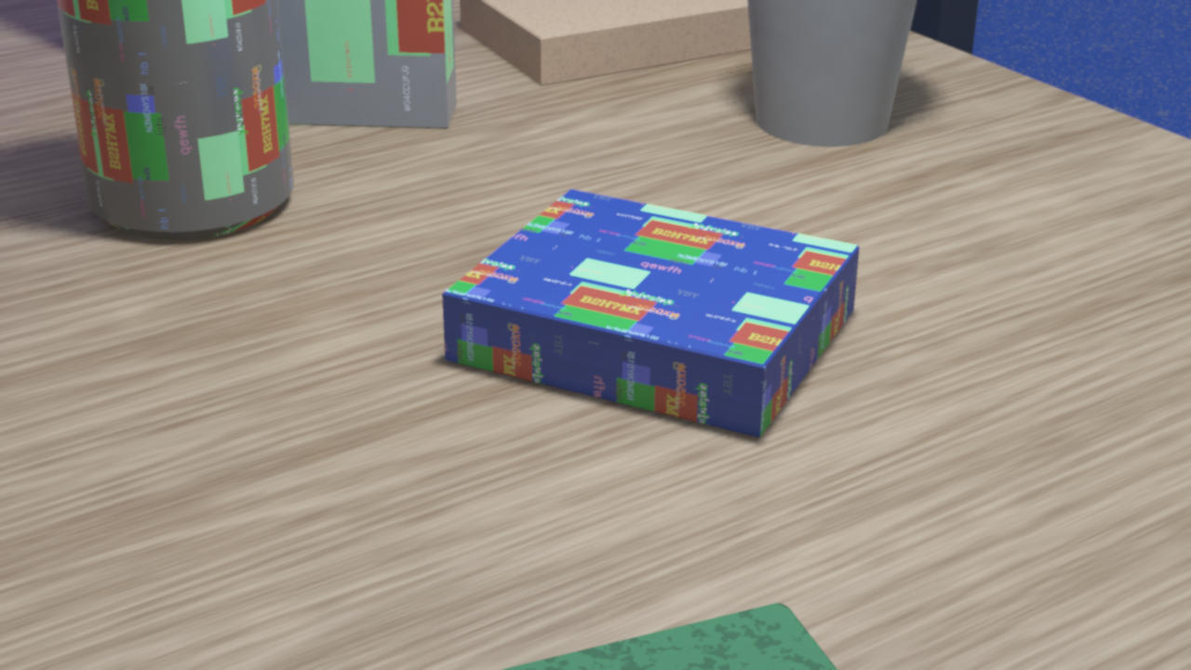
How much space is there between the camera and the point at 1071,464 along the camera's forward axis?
1.630ft

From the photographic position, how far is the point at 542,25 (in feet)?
2.578

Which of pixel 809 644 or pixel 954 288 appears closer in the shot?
pixel 809 644

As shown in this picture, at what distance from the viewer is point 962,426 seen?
1.692 ft

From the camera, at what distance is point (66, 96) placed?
0.767 meters

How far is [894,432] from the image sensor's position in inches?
20.18

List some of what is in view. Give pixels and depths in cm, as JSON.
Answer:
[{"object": "box", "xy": [654, 309], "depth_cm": 52.8}]

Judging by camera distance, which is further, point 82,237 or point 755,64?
point 755,64

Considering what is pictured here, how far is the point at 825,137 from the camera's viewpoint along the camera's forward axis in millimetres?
715

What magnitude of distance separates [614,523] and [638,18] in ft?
1.269

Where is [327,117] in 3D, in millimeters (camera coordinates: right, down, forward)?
(-118, -96, 733)

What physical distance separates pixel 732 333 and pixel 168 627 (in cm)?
19.1

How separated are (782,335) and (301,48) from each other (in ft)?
0.995

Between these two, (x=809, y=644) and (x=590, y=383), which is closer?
(x=809, y=644)

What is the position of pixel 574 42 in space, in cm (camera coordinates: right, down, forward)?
(-1.0, -13.7, 77.9)

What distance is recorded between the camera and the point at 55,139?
0.720 meters

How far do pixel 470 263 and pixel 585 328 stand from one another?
10.8 centimetres

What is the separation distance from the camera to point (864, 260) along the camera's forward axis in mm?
619
